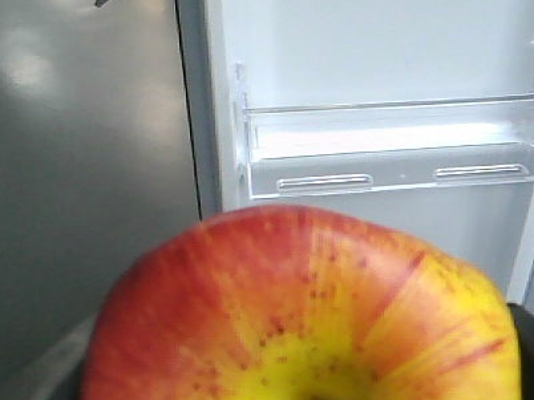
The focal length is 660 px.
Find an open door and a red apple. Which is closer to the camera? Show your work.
Open door: pixel (399, 5), depth ≈ 55.8 cm
Red apple: pixel (299, 376), depth ≈ 8.8 cm
Depths: 8.8 < 55.8
Answer: red apple
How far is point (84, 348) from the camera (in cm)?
9.6
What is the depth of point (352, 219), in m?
0.10
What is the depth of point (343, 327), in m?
0.09
